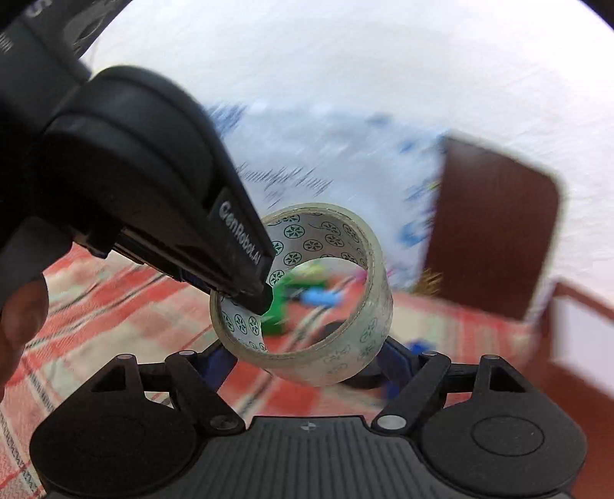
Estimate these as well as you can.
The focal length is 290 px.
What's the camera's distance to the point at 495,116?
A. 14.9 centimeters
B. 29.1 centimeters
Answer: B. 29.1 centimeters
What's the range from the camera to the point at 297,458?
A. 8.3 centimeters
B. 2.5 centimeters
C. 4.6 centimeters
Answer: C. 4.6 centimeters
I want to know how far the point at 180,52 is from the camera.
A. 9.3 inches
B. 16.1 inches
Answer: B. 16.1 inches
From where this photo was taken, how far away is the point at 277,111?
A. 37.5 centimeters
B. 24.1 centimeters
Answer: A. 37.5 centimeters
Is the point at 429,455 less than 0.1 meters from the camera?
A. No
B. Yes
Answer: B. Yes
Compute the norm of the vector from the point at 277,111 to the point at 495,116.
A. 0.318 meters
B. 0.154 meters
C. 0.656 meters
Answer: A. 0.318 meters
